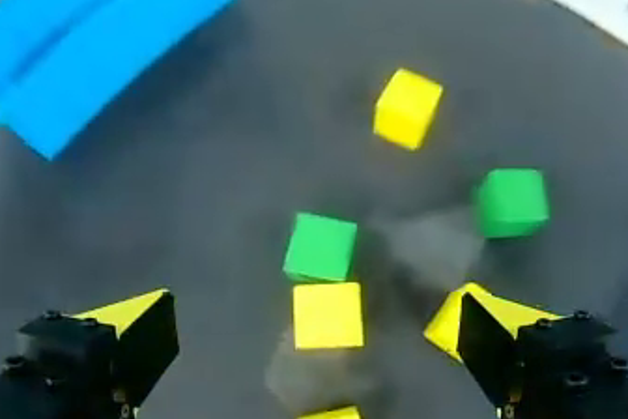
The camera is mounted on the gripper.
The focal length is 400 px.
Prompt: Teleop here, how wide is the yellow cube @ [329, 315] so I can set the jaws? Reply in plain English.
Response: Best guess: 31 mm.

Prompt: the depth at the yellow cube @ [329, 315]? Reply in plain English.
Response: That's 167 mm.

